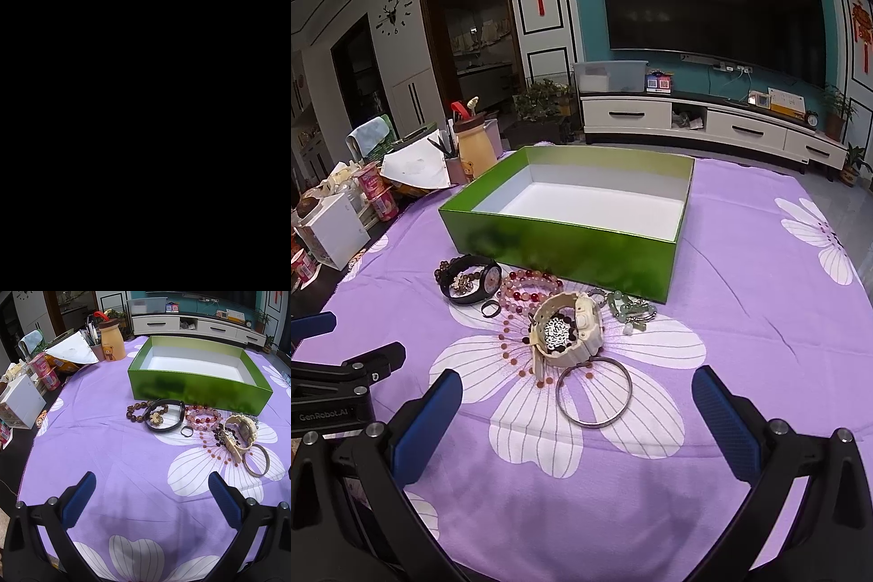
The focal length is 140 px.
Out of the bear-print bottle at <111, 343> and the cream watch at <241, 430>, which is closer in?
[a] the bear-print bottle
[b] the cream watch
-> b
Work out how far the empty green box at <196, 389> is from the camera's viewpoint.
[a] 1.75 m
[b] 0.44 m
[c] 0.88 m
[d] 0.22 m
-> d
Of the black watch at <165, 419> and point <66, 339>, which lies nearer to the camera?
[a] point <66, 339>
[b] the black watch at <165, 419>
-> b
